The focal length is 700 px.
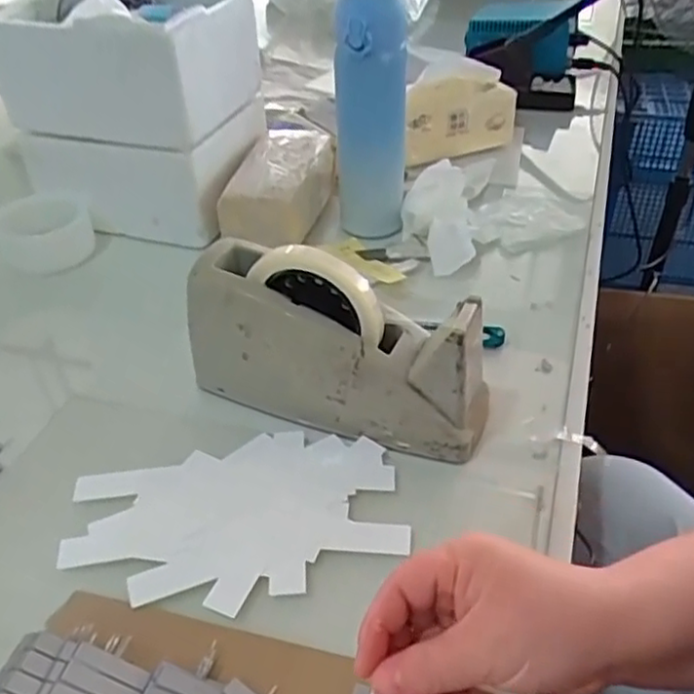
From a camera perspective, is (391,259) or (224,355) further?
(391,259)

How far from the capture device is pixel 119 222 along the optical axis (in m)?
0.695

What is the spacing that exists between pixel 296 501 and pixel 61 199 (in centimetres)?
43.2

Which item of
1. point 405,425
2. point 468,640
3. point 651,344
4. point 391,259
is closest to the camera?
point 468,640

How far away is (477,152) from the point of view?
2.699 ft

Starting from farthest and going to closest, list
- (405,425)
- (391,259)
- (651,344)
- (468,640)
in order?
1. (651,344)
2. (391,259)
3. (405,425)
4. (468,640)

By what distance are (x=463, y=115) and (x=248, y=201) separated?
295 millimetres

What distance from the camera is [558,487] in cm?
46.2

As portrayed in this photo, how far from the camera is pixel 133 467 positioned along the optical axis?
1.570 feet

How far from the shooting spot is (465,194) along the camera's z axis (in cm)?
72.2

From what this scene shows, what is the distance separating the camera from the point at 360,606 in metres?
0.390

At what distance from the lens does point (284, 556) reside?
1.360 feet

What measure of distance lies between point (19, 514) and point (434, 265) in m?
0.394

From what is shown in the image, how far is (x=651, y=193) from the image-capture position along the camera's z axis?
1710 millimetres

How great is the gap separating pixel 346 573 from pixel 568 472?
16.9cm

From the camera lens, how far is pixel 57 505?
44.7cm

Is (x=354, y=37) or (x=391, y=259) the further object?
(x=391, y=259)

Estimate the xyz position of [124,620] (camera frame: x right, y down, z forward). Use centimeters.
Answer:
(-12.3, 15.1, 38.6)

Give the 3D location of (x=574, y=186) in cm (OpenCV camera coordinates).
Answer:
(36.3, -25.6, 111.5)

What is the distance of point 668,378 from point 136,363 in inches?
30.33

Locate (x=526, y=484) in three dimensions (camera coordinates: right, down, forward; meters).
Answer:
(0.119, 0.091, 0.461)

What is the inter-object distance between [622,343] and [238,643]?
0.799 m

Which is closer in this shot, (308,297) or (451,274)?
(308,297)
